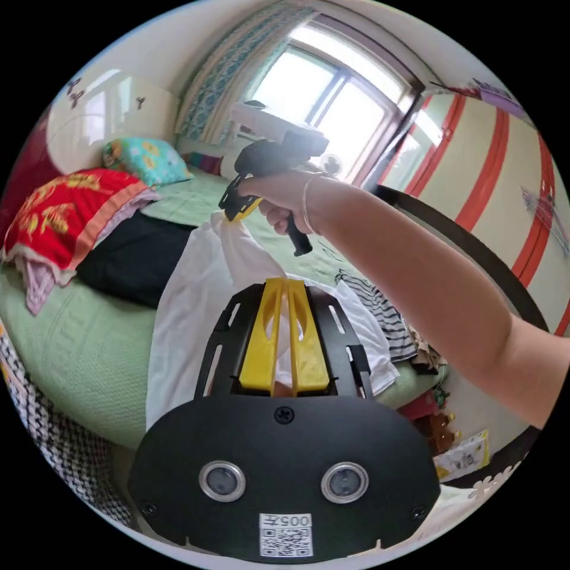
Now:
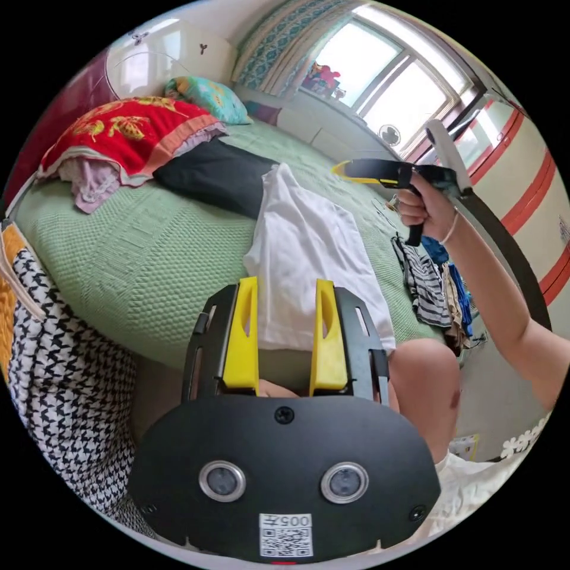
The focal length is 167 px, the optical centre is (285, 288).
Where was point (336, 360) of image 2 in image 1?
moved
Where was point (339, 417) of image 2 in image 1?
on the gripper
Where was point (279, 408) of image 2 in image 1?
on the gripper
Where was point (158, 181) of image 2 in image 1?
[81, 277]
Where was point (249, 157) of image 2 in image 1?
[169, 227]
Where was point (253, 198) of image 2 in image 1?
[154, 287]
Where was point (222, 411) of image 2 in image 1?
on the gripper
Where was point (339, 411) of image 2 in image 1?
on the gripper
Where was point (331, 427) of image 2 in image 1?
on the gripper
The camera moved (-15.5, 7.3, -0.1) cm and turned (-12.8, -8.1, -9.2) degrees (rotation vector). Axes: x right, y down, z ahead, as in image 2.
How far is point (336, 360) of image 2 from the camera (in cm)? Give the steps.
Same point in image 1: it moved, so can't triangulate
Estimated depth ≈ 7.1 cm
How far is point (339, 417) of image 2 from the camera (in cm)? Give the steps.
Same point in image 1: it moves with the camera, so can't triangulate
Estimated depth ≈ 4.5 cm
